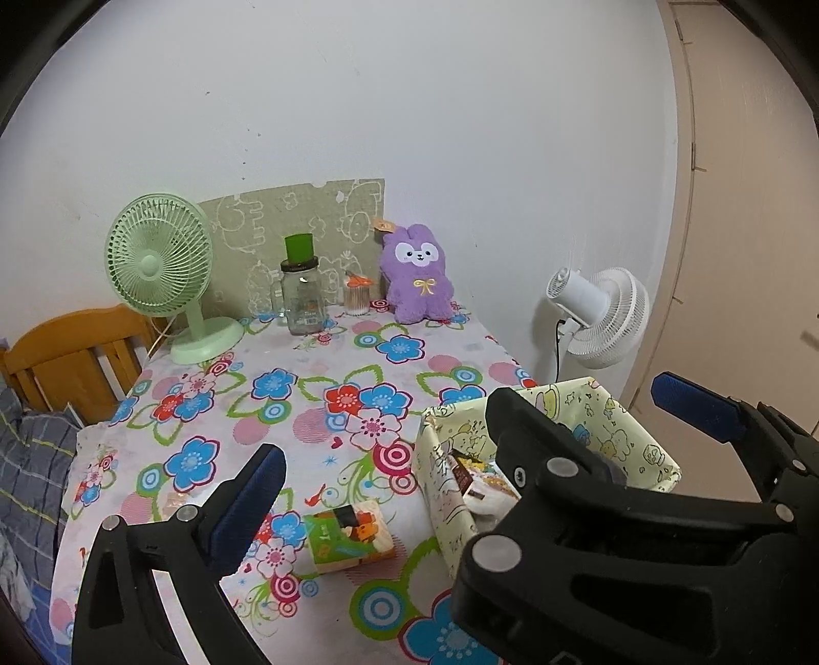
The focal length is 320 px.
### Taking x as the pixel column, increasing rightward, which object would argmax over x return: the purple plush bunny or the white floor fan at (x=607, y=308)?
The white floor fan.

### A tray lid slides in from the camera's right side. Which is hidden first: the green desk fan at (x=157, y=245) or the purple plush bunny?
The purple plush bunny.

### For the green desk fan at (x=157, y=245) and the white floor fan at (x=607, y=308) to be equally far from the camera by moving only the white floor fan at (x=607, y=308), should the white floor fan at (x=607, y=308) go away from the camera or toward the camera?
Toward the camera.

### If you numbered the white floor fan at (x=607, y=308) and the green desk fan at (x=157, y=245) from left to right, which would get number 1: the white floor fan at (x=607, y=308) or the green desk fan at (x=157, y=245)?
The green desk fan.

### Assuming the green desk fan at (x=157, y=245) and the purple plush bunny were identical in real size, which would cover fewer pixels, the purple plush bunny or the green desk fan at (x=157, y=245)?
The purple plush bunny.

